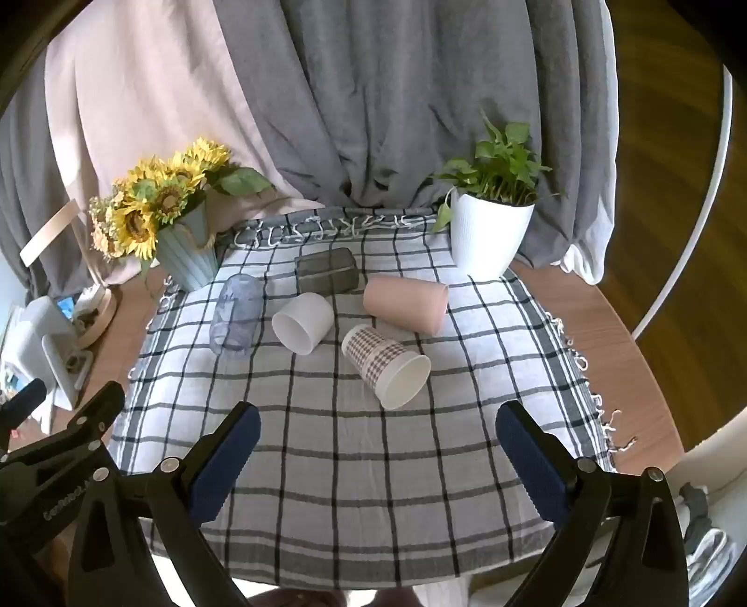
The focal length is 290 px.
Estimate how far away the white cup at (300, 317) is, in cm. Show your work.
Real size ≈ 6.3 cm
Opposite edges: (288, 303), (320, 340)
Size in pixels = √((320 − 288)² + (340 − 303)²) = 49 px
Distance from the camera = focal length × real size ÷ size in pixels = 290 × 6.3 ÷ 49 = 37.3 cm
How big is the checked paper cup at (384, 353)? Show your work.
Real size ≈ 10.5 cm
Opposite edges: (363, 324), (415, 395)
Size in pixels = √((415 − 363)² + (395 − 324)²) = 88 px
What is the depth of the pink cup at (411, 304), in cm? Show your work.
Real size ≈ 11.1 cm
Opposite edges: (364, 294), (445, 311)
Size in pixels = √((445 − 364)² + (311 − 294)²) = 83 px
Distance from the camera = focal length × real size ÷ size in pixels = 290 × 11.1 ÷ 83 = 38.8 cm
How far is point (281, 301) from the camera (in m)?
0.453
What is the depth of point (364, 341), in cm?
32.7
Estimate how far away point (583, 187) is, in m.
0.365
